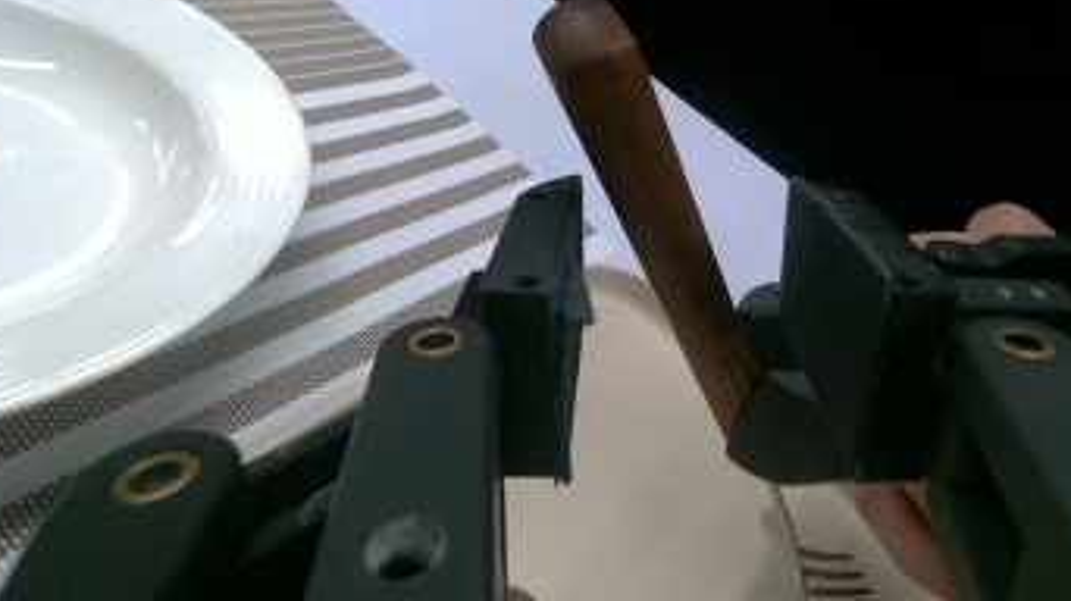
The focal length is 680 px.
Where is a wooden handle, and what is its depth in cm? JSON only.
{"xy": [587, 45], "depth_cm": 9.7}
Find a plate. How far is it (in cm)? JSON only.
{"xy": [129, 145], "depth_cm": 23.6}
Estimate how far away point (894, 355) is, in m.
0.079
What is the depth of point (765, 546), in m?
0.237
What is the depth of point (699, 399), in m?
0.277
